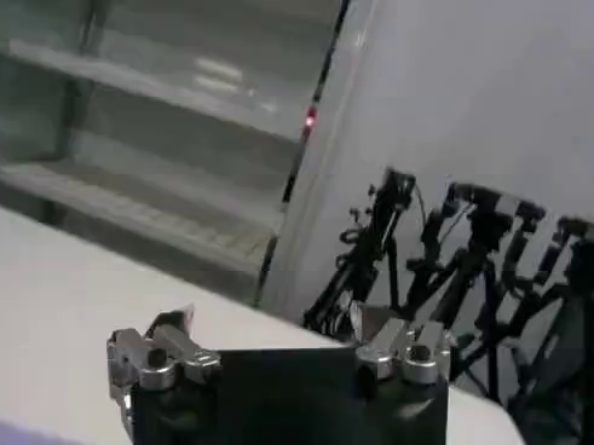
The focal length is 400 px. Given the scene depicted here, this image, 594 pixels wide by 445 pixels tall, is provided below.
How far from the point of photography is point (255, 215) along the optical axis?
140.2cm

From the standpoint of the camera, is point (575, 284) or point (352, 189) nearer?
point (575, 284)

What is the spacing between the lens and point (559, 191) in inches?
57.47

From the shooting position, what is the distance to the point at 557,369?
3.493ft

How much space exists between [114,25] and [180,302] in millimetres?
1245

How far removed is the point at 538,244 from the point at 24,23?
179.6cm

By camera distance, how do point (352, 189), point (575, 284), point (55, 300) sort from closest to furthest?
point (55, 300)
point (575, 284)
point (352, 189)

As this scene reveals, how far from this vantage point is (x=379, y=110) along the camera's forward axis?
1.444 meters

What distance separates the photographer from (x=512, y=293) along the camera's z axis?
1245 millimetres

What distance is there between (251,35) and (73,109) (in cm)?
71.2

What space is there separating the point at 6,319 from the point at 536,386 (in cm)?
116.2

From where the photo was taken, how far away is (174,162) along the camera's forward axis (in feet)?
4.664

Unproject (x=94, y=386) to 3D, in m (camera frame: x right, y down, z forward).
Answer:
(-0.204, 0.165, 0.385)

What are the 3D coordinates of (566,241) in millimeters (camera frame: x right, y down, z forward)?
(778, 55, 1213)

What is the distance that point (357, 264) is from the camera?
3.395 ft

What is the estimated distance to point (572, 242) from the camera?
120.1 centimetres

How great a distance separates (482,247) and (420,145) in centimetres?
49.4

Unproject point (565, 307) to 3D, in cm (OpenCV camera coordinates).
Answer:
(69.2, 22.1, 108.0)

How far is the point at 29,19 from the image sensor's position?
1.138m

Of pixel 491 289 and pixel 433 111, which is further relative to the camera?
pixel 433 111

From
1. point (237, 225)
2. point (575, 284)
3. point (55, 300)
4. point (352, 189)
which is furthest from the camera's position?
point (352, 189)

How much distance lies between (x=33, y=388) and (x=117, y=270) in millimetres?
292

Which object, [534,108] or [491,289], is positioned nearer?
[491,289]
